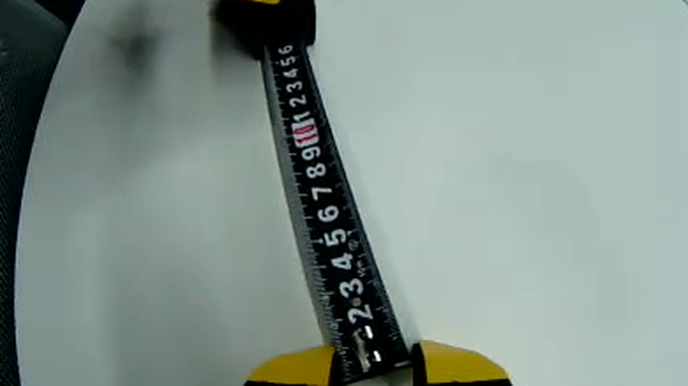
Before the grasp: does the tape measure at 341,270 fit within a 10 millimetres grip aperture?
no
